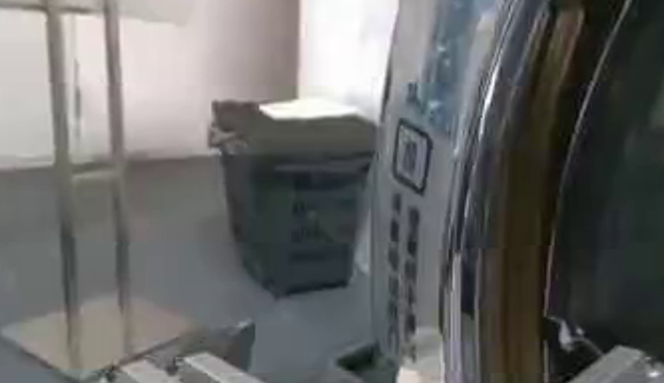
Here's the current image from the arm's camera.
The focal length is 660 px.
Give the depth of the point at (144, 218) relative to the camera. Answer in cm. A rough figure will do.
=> Its depth is about 215 centimeters.
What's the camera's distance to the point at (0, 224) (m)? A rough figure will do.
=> I'd estimate 2.10 meters.
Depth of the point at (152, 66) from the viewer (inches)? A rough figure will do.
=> The point at (152, 66) sits about 114 inches away.
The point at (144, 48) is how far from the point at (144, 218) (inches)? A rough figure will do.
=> ~40 inches
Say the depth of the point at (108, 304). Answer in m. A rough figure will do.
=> The point at (108, 304) sits about 1.50 meters away.
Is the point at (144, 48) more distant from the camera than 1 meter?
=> Yep
